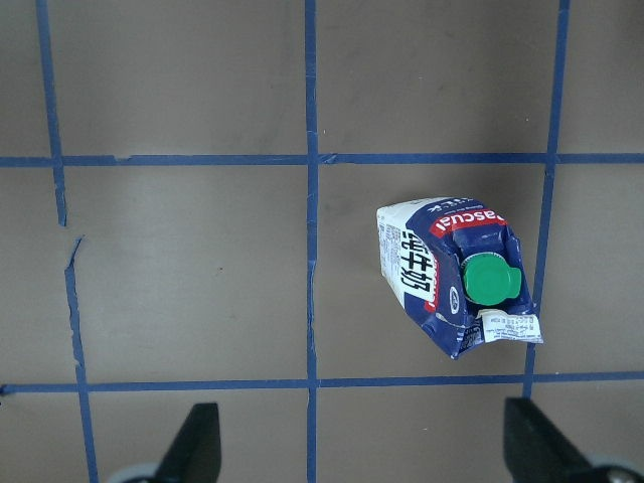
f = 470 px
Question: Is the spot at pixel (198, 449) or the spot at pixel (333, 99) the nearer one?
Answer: The spot at pixel (198, 449).

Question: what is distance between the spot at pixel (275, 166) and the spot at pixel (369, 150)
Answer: 94 mm.

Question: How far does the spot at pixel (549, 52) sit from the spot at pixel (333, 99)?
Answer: 211 mm.

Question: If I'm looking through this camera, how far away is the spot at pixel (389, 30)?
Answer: 435 mm.

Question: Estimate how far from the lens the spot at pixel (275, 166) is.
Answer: 458 mm.

